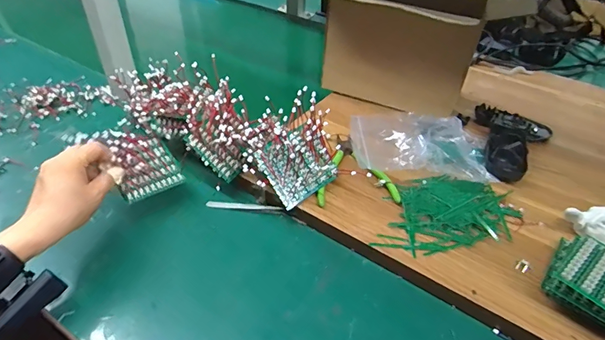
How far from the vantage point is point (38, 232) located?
15.30 inches

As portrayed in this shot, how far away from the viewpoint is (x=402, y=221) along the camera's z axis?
484 millimetres

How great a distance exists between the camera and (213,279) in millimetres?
461

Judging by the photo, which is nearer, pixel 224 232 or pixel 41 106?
pixel 224 232

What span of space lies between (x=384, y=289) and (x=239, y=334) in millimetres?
163

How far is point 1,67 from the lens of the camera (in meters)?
0.826

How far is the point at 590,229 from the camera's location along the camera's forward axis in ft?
1.485

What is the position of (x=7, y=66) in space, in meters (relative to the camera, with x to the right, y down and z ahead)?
(-0.610, -0.214, 0.828)

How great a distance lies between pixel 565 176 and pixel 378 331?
356 millimetres

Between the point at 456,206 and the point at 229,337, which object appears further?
the point at 456,206

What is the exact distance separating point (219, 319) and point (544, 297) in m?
0.335

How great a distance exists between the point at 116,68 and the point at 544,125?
2.334 feet

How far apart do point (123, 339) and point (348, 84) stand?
19.99 inches

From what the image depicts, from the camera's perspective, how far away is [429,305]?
42.6 cm

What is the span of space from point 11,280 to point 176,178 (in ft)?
0.677

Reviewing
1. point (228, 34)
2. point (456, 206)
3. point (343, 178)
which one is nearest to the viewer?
point (456, 206)

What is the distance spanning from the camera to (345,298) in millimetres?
436

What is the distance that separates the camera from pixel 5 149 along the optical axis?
629mm

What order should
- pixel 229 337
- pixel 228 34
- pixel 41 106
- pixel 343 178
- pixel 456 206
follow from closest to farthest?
pixel 229 337 → pixel 456 206 → pixel 343 178 → pixel 41 106 → pixel 228 34

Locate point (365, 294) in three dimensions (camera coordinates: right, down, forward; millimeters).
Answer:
(69, 137, 438)

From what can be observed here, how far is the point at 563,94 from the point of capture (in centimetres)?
73.3

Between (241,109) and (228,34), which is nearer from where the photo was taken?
(241,109)

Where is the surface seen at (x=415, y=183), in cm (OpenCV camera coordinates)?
(14.8, 1.7, 52.6)
